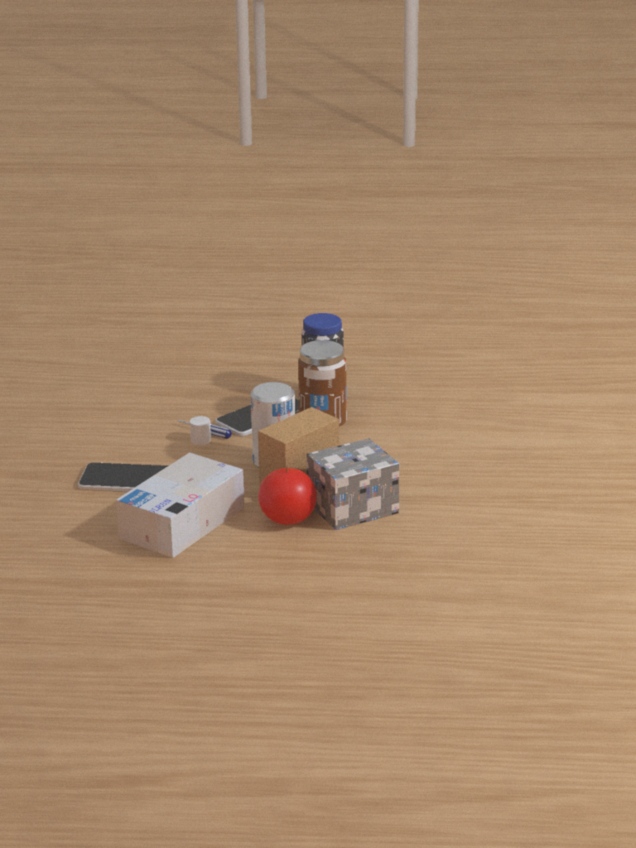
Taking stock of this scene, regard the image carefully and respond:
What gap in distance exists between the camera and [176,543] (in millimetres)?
2447

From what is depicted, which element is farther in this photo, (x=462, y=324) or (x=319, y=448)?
(x=462, y=324)

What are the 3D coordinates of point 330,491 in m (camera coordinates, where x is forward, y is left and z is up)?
(2.496, -0.018, -0.096)

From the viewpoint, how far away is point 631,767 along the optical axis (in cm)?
202.2

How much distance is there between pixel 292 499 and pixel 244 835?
65.6cm

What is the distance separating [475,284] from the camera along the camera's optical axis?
3326 millimetres

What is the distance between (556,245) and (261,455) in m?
1.138

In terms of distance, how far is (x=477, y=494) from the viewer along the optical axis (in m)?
2.599

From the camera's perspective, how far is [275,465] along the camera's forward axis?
2578mm

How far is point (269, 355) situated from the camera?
304.9cm

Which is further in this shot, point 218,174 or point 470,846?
point 218,174

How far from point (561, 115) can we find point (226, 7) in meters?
1.432

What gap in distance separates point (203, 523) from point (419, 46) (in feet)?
8.844

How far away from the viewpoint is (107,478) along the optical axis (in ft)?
8.669

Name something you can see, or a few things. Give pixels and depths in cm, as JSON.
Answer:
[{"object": "box", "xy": [354, 483], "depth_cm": 249.2}]

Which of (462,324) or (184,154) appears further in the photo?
(184,154)

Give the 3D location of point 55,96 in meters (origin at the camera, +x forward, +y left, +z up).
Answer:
(4.484, 0.667, 0.834)

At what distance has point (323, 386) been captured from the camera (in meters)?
2.747
